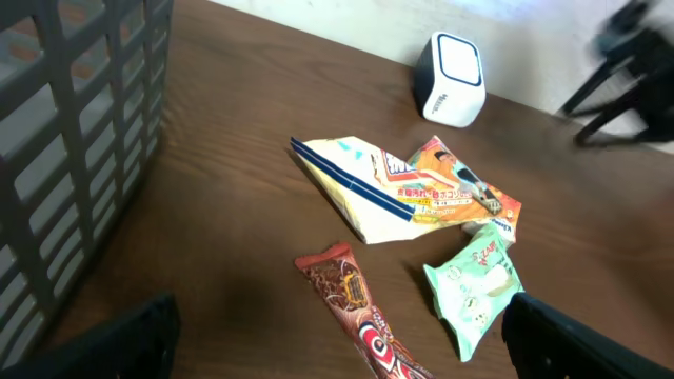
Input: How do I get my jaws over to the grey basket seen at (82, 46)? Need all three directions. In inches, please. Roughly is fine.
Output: 4 inches to the left, 3 inches up and 2 inches forward
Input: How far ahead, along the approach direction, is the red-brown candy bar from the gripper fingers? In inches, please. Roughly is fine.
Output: 6 inches
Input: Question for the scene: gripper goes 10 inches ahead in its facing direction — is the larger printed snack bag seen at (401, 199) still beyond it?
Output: no
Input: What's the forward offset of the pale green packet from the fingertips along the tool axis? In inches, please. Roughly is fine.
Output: 6 inches
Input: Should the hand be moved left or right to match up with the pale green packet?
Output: right
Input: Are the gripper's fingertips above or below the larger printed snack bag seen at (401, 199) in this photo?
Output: below
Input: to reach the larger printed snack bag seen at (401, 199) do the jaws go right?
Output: yes
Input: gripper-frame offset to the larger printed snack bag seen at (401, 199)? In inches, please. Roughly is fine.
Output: 2 inches to the right, 3 inches down and 8 inches forward
